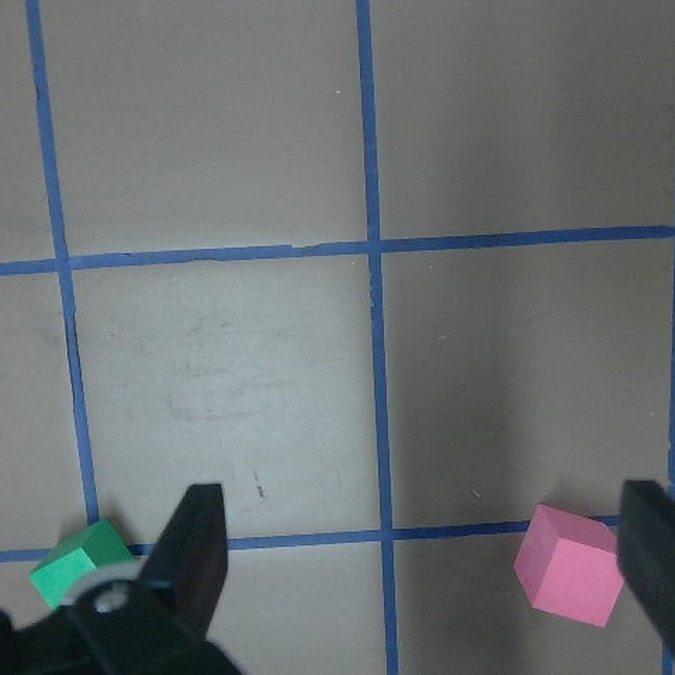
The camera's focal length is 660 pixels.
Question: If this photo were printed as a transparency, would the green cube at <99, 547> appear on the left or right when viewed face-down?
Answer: right

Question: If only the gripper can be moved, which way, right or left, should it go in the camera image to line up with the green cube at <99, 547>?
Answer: left

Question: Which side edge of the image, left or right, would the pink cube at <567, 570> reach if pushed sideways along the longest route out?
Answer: left

